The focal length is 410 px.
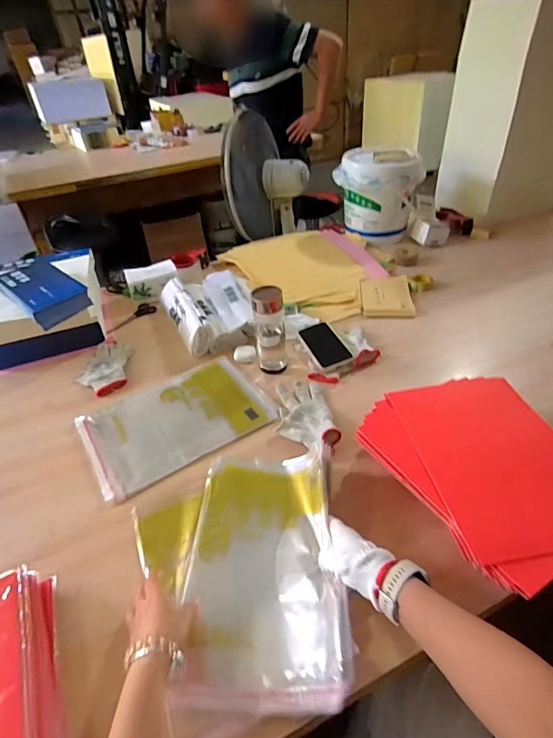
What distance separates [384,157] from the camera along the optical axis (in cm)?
135.4

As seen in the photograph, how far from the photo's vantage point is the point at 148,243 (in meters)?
2.726

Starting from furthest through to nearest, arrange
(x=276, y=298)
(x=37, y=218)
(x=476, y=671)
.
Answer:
(x=37, y=218) → (x=276, y=298) → (x=476, y=671)

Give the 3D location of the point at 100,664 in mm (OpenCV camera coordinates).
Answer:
(-214, 358, 500)

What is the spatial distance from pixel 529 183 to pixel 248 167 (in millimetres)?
942

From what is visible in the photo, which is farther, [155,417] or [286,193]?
[286,193]

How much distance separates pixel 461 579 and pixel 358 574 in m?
0.187

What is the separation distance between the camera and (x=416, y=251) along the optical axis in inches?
51.24

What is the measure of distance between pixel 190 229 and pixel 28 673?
2.571 metres

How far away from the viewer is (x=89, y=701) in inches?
18.63

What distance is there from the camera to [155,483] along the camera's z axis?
69.6 cm

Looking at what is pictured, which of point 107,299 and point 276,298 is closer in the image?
point 276,298

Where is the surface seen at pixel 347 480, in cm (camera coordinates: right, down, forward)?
(11.9, 18.7, 69.2)

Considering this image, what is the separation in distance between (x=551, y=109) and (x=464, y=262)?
523 mm

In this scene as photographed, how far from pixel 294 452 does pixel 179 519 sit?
21.9 cm

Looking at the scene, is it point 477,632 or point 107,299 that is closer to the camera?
point 477,632

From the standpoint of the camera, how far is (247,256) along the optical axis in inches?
52.10

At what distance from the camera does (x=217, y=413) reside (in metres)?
0.816

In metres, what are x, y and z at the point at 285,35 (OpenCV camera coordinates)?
(0.036, -1.342, 1.659)

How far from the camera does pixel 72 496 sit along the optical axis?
0.693 m

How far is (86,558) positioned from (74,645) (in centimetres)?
11.6

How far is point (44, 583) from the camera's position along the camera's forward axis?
557 mm

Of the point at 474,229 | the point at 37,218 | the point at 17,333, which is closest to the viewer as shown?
the point at 17,333
